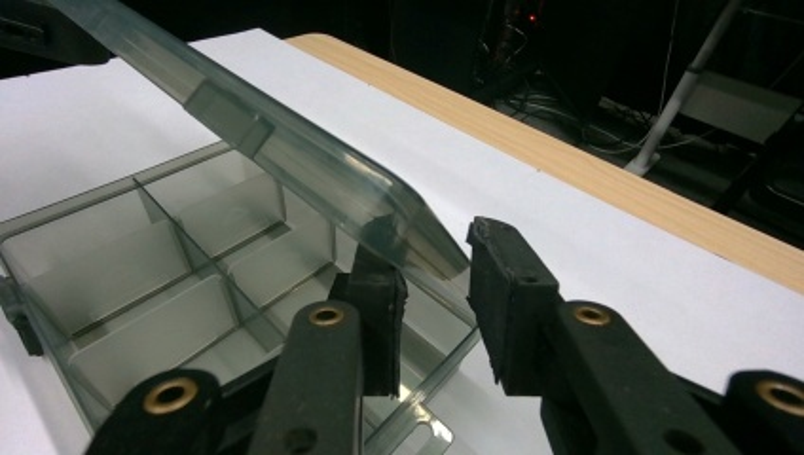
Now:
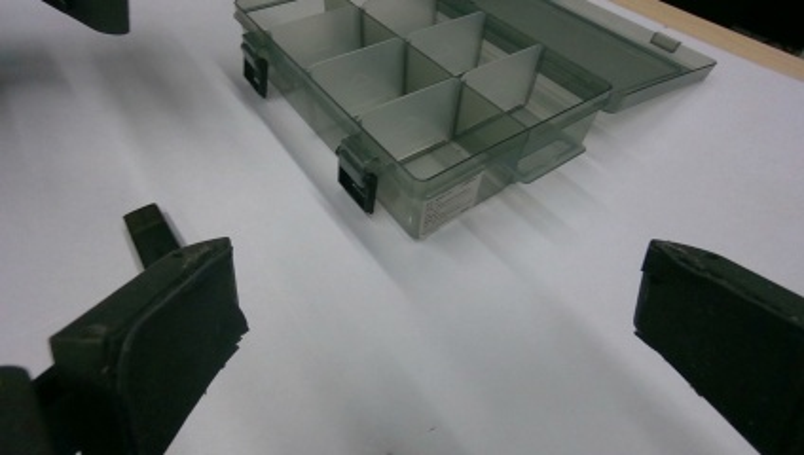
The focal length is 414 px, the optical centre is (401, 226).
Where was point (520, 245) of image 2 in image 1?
out of view
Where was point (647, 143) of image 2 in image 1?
hidden
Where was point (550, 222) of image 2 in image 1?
out of view
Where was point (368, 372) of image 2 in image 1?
out of view
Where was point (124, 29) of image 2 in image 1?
out of view
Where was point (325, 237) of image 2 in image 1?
out of view
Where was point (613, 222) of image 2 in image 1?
out of view
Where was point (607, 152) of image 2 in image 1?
hidden
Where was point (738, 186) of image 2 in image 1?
hidden
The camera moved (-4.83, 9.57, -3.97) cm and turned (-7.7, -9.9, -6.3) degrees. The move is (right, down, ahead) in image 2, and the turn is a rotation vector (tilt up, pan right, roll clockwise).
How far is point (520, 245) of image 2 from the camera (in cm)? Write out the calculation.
Same point in image 1: out of view, so can't triangulate
Estimated depth: about 19.9 cm
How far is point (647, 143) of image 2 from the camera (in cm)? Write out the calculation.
Same point in image 1: hidden, so can't triangulate
Estimated depth: about 25.0 cm
